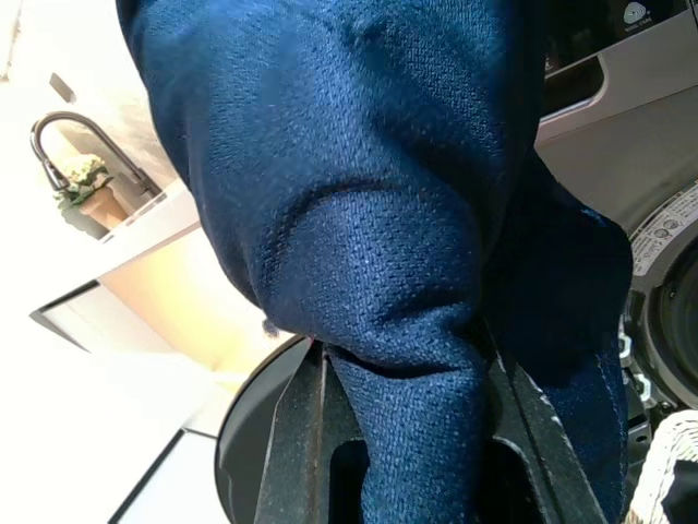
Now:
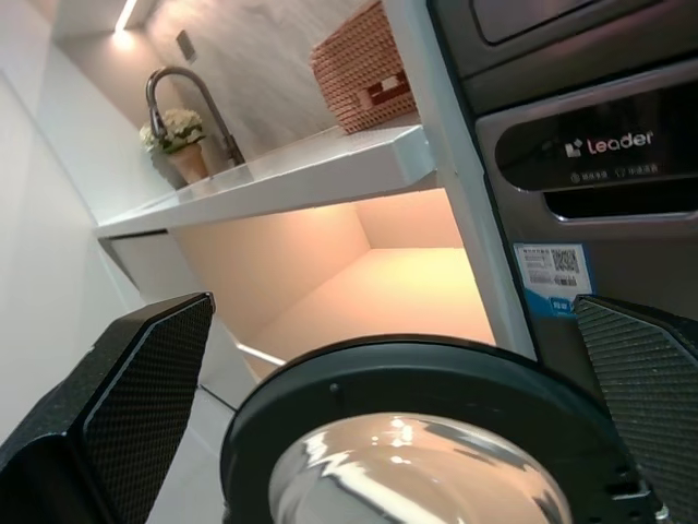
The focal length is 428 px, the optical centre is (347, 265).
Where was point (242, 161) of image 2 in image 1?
[158, 190]
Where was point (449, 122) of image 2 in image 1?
hidden
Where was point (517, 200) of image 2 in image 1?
hidden
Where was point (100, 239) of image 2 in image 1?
[32, 314]
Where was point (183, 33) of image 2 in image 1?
[55, 76]
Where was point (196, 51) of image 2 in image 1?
[74, 92]
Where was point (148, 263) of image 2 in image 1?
[90, 321]
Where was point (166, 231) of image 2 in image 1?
[97, 283]
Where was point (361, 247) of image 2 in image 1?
hidden
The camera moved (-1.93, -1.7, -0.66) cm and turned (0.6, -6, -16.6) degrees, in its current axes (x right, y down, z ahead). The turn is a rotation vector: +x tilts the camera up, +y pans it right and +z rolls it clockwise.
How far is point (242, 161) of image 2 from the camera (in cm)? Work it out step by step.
Same point in image 1: (158, 190)
Lens distortion: small
With the camera's turn undone = (158, 190) rotated by (-0.6, 6, 16.6) degrees = (236, 155)
Disparity in x = 236 - 242 = -6 px, too small to triangulate
Estimated depth ~ 139.2 cm
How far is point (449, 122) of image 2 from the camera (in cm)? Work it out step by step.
Same point in image 1: hidden, so can't triangulate
Estimated depth ~ 32.5 cm
